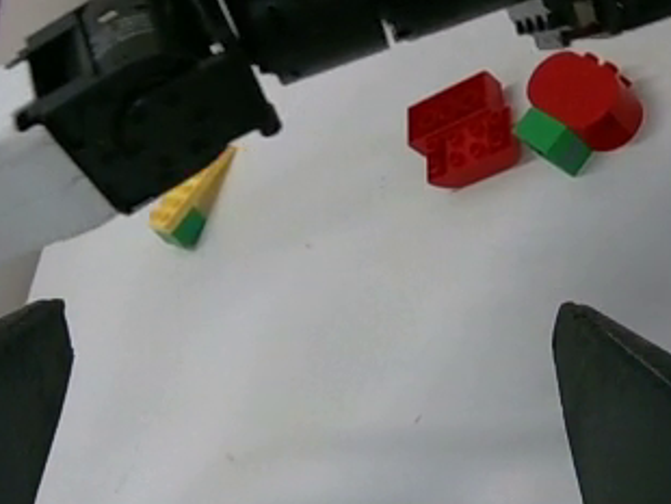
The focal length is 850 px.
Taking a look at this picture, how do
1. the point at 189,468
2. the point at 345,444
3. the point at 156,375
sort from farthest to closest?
the point at 156,375
the point at 189,468
the point at 345,444

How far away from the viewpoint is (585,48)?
513 mm

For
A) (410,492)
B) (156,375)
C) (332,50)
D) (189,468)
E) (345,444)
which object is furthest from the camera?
(156,375)

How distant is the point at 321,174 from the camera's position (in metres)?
0.65

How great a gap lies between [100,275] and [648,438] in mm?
770

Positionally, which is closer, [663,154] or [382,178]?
[663,154]

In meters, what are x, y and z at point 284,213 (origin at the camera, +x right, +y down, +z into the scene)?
(-0.040, -0.031, 0.662)

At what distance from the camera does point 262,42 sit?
0.31 m

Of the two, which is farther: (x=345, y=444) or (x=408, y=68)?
(x=408, y=68)

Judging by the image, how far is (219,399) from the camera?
0.63m

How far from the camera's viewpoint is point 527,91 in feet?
1.60

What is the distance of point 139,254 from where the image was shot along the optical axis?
2.604 ft

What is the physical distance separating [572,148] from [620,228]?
5.3 cm

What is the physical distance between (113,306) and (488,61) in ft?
1.37

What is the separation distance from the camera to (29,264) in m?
0.98

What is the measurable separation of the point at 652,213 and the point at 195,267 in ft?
1.30

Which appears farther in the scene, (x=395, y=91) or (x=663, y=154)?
(x=395, y=91)

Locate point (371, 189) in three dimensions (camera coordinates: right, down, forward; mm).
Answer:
(25, -45, 602)

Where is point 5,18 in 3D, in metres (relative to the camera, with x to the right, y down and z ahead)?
(-0.402, -0.285, 1.020)

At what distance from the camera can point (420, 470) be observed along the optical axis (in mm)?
488

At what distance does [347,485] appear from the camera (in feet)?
1.71

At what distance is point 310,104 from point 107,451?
0.33 metres

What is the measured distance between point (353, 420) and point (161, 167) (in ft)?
0.88
